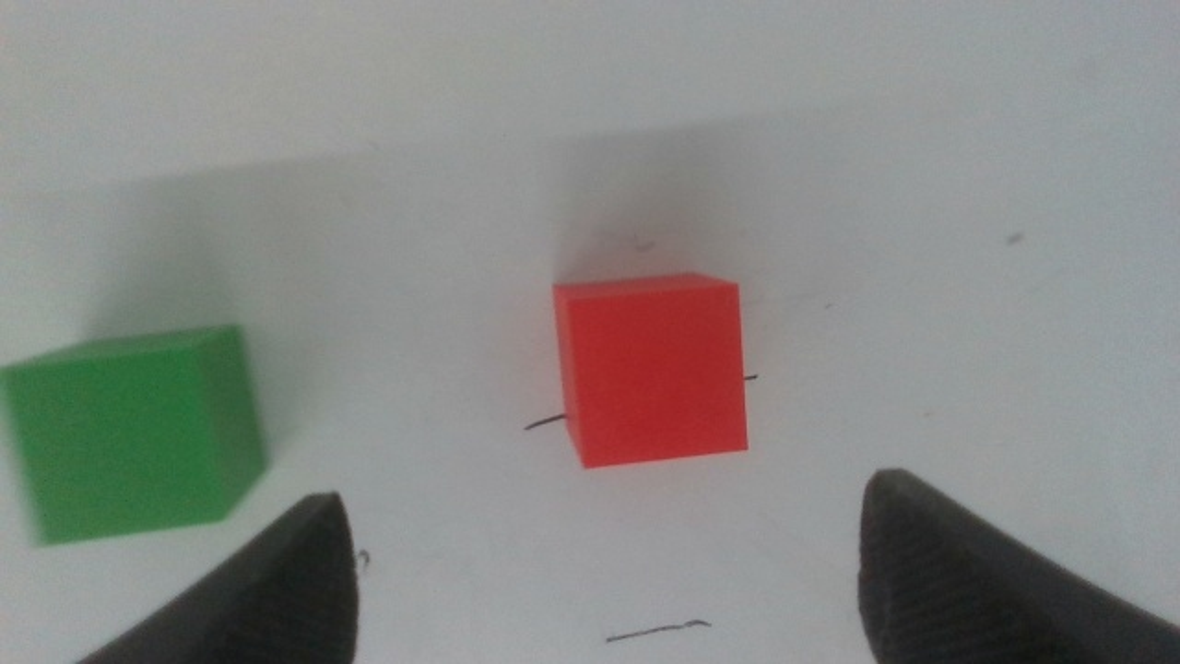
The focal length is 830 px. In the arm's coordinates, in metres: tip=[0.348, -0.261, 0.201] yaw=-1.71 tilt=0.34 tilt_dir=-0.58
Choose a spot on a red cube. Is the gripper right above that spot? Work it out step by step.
Red cube: pixel (649, 369)
Going straight down, the gripper lands at: (539, 389)
Error right in the picture ≈ 0.023 m
Error up in the picture ≈ 0.012 m
Picture right, in the arm's axes = (cos(yaw), sin(yaw)) = (cos(-1.71), sin(-1.71)) = (-0.139, -0.990)
Picture up, in the arm's axes = (-sin(yaw), cos(yaw)) = (0.990, -0.139)
Move = error right * picture right + error up * picture up = 0.023 * (-0.139, -0.990) + 0.012 * (0.990, -0.139) = (0.009, -0.024) m
Goal = tip + move = (0.348, -0.261) + (0.009, -0.024) = (0.357, -0.285) m
Distance to move = sqrt(0.009^2 + (-0.024)^2) = 0.026 m
Lined up (within 0.02 m)? 0.026 >= 0.02, so no
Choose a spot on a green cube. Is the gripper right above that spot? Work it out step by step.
Green cube: pixel (128, 430)
Going straight down, the gripper lands at: (539, 389)
Error right in the picture ≈ -0.109 m
Error up in the picture ≈ 0.003 m
Picture right, in the arm's axes = (cos(yaw), sin(yaw)) = (cos(-1.71), sin(-1.71)) = (-0.139, -0.990)
Picture up, in the arm's axes = (-sin(yaw), cos(yaw)) = (0.990, -0.139)
Move = error right * picture right + error up * picture up = -0.109 * (-0.139, -0.990) + 0.003 * (0.990, -0.139) = (0.018, 0.107) m
Goal = tip + move = (0.348, -0.261) + (0.018, 0.107) = (0.366, -0.154) m
Distance to move = sqrt(0.018^2 + 0.107^2) = 0.109 m
Lined up (within 0.02 m)? 0.109 >= 0.02, so no
